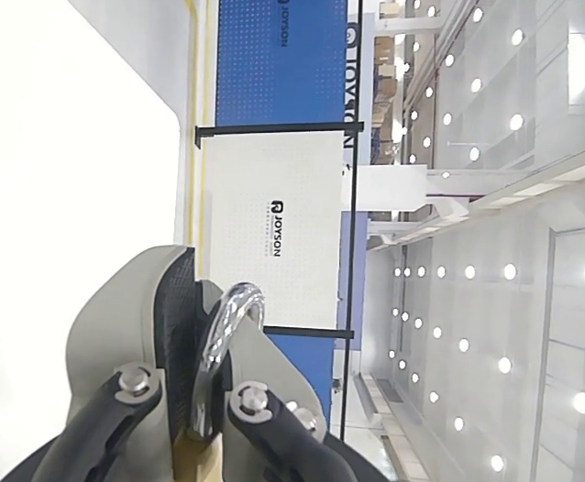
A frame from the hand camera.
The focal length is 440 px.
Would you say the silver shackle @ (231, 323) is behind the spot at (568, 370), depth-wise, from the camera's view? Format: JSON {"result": false}
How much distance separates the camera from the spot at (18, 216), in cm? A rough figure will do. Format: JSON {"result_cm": 30}
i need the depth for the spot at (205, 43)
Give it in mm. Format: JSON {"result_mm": 3196}
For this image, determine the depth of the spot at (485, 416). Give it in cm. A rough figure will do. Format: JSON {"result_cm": 547}
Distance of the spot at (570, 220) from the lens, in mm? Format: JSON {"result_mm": 4663}
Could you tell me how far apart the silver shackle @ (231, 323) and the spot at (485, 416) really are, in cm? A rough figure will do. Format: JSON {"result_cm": 620}
